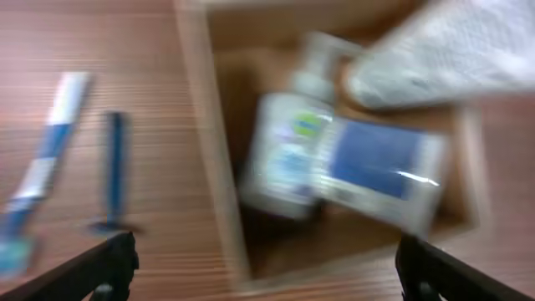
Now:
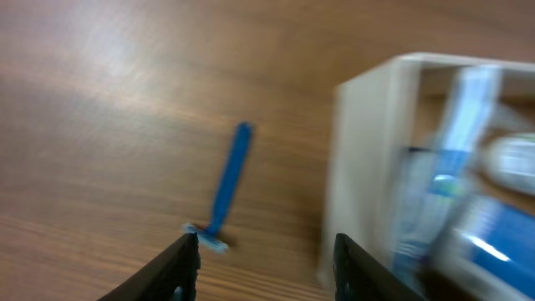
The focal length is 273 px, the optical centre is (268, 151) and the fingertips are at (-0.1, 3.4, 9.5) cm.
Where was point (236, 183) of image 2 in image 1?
[121, 171]
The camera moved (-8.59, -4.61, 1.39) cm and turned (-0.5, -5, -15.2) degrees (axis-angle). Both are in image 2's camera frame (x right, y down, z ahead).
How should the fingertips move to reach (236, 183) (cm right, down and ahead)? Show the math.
Match in image 1: (121, 171)
Lens distortion: small
With the camera's turn undone = (121, 171) rotated by (0.5, 5, 15.2) degrees = (150, 133)
Disparity in x = 150 − 236 = -86 px
Pixels from centre = 150 − 268 = -118 px
Depth = (focal length × move right − pixels from centre × move ahead) / disparity = (273 × (-8.59) − (-118) × 1.39) / (-86) = (-2345.07 − (-164.02)) / (-86) = -2181.05 / (-86) = 25.4 cm
Right of the camera = (x − centre x) × depth / focal length = (236 − 268) × 25.4 / 273 = -3.0 cm
Down from the camera = (y − centre y) × depth / focal length = (183 − 151) × 25.4 / 273 = 3.0 cm
From the fingertips = (right, down, depth) − fingertips = (-3.0, 3.0, 25.4) − (-0.1, 3.4, 9.5) = (-2.9, -0.4, 15.9) cm
Between the fingers? no
